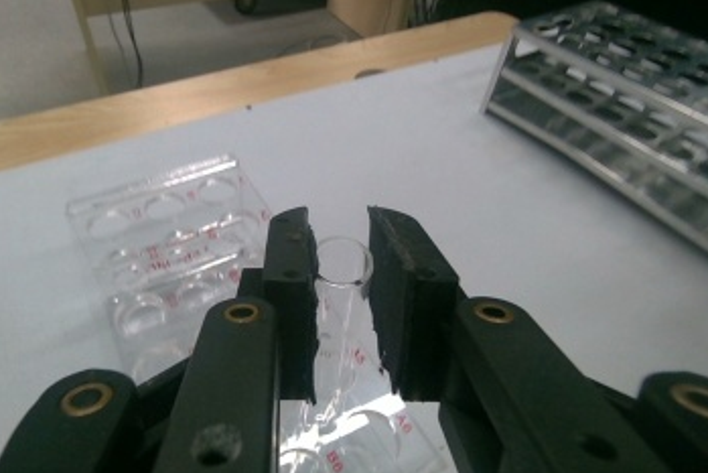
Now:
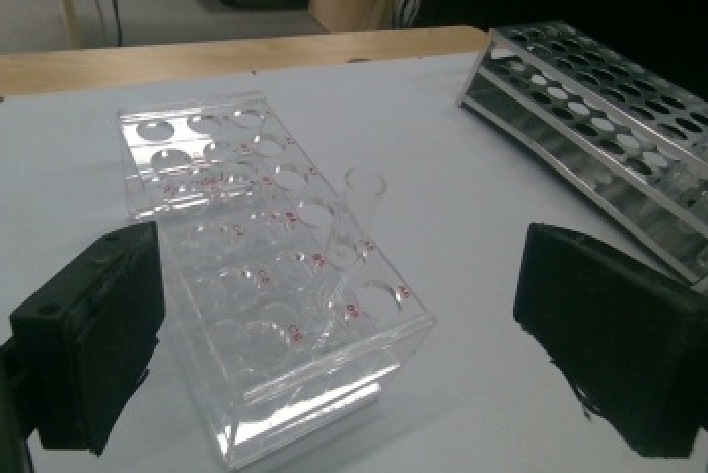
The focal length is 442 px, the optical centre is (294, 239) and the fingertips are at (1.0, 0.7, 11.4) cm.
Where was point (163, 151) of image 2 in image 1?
[120, 245]
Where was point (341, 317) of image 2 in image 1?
[326, 471]
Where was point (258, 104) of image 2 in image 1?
[230, 172]
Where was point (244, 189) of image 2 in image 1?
[212, 276]
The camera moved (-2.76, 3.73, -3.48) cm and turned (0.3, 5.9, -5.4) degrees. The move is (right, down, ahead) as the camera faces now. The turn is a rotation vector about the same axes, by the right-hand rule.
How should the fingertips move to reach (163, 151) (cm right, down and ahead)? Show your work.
In image 1: (120, 245)
Lens distortion: small
With the camera's turn undone = (120, 245) rotated by (-0.3, -5.9, 5.4) degrees = (65, 228)
Shift in x = 65 − 163 = -98 px
Pixels from centre = 65 − 294 = -229 px
Depth = (focal length × move right − pixels from centre × move ahead) / shift = (442 × (-2.76) − (-229) × (-3.48)) / (-98) = (-1219.92 − 796.92) / (-98) = -2016.84 / (-98) = 20.6 cm
Right of the camera = (x − centre x) × depth / focal length = (163 − 294) × 20.6 / 442 = -6.1 cm
Down from the camera = (y − centre y) × depth / focal length = (151 − 239) × 20.6 / 442 = -4.1 cm
Offset = (right, down, depth) − fingertips = (-6.1, -4.1, 20.6) − (1.0, 0.7, 11.4) = (-7.1, -4.8, 9.2) cm
If I closed now, would that point be between the fingertips? no
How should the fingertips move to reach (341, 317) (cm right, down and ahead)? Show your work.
In image 1: (326, 471)
Lens distortion: small
With the camera's turn undone = (326, 471) rotated by (-0.3, -5.9, 5.4) degrees = (258, 474)
Shift in y = 474 − 317 = 157 px
Pixels from centre = 474 − 239 = 235 px
Depth = (focal length × move down − pixels from centre × move ahead) / shift = (442 × 3.73 − 235 × (-3.48)) / 157 = (1648.66 − (-817.8)) / 157 = 2466.46 / 157 = 15.7 cm
Right of the camera = (x − centre x) × depth / focal length = (341 − 294) × 15.7 / 442 = 1.7 cm
Down from the camera = (y − centre y) × depth / focal length = (317 − 239) × 15.7 / 442 = 2.8 cm
Offset = (right, down, depth) − fingertips = (1.7, 2.8, 15.7) − (1.0, 0.7, 11.4) = (0.7, 2.1, 4.3) cm
If I closed now, would that point be between the fingertips? no
